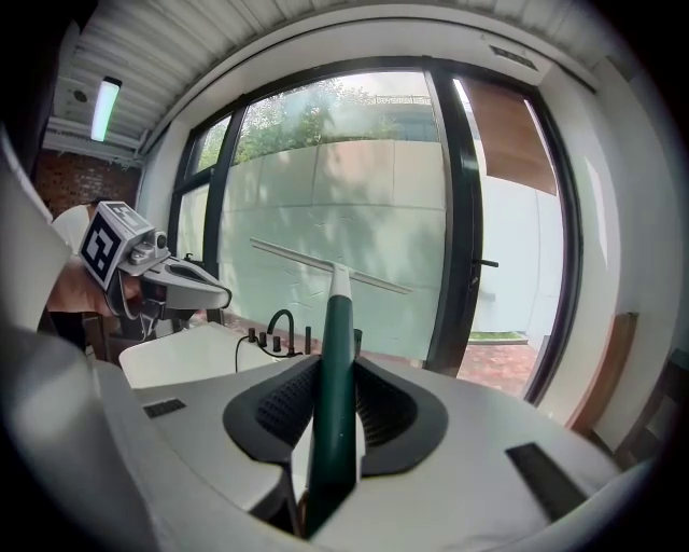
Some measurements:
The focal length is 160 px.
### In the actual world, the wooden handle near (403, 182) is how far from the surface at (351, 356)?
wooden handle not visible

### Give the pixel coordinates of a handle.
(335, 368)

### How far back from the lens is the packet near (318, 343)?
can't see any packet

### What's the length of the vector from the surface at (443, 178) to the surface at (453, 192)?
about 121 mm

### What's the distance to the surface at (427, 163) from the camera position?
about 718 mm

